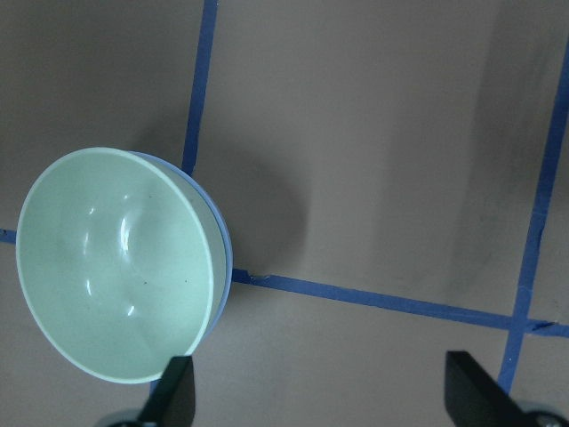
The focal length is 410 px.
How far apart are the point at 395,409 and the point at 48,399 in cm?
27.1

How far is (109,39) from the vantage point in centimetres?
30.1

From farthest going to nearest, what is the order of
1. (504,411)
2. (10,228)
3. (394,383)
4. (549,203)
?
(10,228) → (394,383) → (549,203) → (504,411)

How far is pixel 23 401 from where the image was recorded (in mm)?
332

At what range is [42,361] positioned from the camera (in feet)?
1.075

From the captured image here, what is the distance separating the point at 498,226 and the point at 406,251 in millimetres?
63

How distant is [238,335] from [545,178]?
0.239 meters

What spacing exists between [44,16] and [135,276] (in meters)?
0.204

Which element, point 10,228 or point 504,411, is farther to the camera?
point 10,228

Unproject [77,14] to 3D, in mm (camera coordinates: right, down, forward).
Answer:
(-153, -146, 302)

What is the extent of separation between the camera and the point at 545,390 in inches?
11.19

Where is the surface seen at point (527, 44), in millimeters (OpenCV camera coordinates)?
(157, -111, 268)

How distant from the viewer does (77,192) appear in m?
0.264

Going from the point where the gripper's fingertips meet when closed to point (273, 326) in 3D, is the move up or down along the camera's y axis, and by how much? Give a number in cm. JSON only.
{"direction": "down", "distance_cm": 2.5}

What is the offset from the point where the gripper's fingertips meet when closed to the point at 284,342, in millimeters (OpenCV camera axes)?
(-13, 36, 142)

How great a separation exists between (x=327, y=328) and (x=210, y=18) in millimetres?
236

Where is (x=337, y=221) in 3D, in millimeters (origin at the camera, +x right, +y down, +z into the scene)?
(36, 5, 291)

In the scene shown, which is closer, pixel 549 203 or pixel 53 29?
pixel 549 203

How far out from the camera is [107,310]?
11.26 inches

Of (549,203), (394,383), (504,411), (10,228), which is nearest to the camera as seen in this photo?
(504,411)

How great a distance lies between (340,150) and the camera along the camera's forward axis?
0.287 m

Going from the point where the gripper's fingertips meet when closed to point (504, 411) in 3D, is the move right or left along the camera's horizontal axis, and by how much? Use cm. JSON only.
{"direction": "right", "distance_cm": 4.7}

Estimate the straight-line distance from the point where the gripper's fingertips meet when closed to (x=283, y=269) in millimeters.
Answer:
140

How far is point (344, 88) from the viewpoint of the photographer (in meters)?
0.284

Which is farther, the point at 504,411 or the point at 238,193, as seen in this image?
the point at 238,193

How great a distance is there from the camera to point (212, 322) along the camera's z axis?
0.776 feet

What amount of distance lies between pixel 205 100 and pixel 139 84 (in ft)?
0.169
